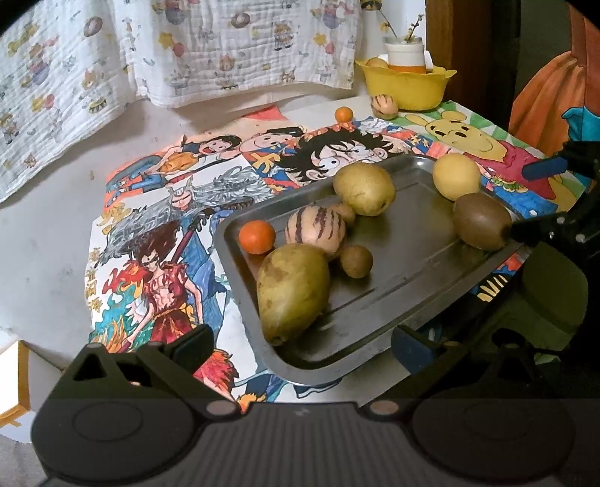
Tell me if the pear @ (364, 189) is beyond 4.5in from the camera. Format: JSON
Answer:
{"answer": true}
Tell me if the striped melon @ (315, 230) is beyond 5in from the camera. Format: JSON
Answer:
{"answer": true}
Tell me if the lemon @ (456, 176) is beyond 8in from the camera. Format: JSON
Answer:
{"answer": true}
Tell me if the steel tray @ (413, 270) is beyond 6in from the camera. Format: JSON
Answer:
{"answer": true}
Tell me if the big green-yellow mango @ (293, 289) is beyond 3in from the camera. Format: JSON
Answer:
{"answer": true}
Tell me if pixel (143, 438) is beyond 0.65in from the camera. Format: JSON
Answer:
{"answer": true}
